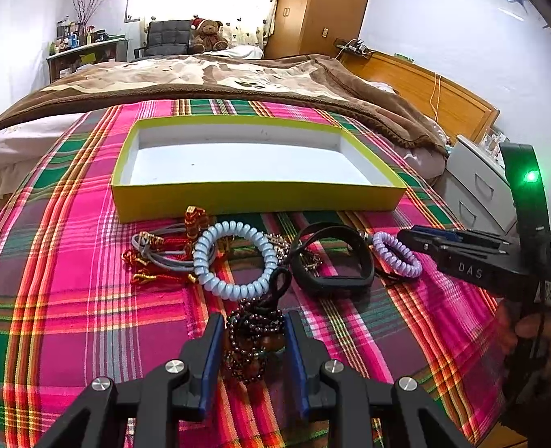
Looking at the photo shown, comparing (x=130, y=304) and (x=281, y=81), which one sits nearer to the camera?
(x=130, y=304)

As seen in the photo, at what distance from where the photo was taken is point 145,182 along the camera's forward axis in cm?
20.5

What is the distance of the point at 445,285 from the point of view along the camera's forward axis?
0.643ft

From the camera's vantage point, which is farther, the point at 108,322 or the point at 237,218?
the point at 237,218

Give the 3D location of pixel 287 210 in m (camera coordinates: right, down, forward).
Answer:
(0.010, -0.012, 0.214)

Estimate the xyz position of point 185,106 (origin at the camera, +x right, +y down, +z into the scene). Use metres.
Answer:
(-0.151, -0.211, 0.385)

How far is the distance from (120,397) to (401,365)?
0.157 meters

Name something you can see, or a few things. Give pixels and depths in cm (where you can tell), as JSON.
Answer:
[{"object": "pale blue coil bracelet", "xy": [234, 259]}, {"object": "black band", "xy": [332, 259]}, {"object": "shallow yellow-green box", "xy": [257, 197], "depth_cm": 19.1}, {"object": "lilac coil bracelet", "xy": [397, 251]}, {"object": "plaid bedspread", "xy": [54, 300], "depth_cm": 10.5}, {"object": "dark beaded bracelet", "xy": [253, 341]}]

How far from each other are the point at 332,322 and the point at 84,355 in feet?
0.488

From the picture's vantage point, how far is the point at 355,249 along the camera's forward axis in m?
0.186

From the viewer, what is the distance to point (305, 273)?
0.149 metres

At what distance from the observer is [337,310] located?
153 millimetres

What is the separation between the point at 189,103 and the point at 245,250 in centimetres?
35.3

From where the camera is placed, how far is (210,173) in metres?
0.233

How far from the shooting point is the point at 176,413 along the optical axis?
0.174ft

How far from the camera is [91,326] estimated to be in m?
0.104

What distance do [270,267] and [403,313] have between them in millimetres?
107

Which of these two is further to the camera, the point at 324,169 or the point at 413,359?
the point at 324,169
